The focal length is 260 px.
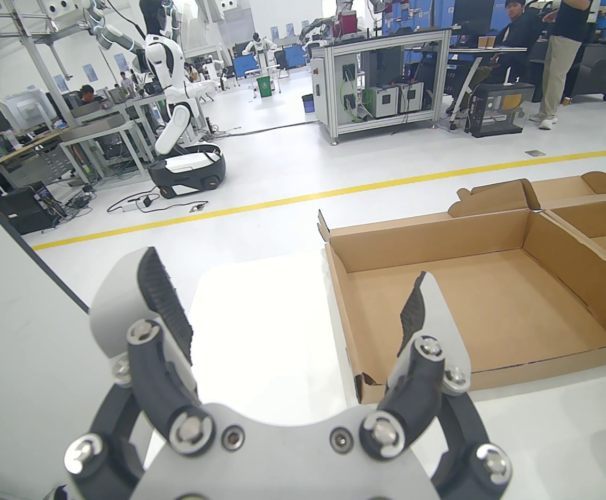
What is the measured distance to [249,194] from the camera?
7.734ft

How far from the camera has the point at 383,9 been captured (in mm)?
2927

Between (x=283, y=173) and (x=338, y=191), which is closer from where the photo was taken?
(x=338, y=191)

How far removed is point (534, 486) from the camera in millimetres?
193

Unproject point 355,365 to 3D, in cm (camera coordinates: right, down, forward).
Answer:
(5.0, 10.9, 23.8)

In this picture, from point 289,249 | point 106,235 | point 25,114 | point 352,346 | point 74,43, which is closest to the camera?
point 352,346

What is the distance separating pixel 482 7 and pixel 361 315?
11.292ft

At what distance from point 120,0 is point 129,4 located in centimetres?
21.9

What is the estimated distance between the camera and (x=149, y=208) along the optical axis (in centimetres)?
243.2

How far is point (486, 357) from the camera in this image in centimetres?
28.7

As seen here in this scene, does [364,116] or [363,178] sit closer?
[363,178]

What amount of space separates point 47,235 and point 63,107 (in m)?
1.887

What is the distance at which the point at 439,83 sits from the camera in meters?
2.774

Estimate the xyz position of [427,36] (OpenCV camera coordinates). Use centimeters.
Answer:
(117.8, -202.3, 243.3)

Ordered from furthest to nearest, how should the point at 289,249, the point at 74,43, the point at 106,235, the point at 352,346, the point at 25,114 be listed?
1. the point at 74,43
2. the point at 25,114
3. the point at 106,235
4. the point at 289,249
5. the point at 352,346

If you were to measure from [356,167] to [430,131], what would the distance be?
112.4 cm

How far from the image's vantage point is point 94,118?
3.087 metres

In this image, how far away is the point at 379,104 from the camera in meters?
2.824

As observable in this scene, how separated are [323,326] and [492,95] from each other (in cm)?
316.0

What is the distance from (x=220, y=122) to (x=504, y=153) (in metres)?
4.439

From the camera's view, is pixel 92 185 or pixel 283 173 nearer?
pixel 283 173

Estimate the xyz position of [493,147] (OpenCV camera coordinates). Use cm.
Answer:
(175.5, -94.9, 240.5)

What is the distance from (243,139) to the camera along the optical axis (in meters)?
3.759
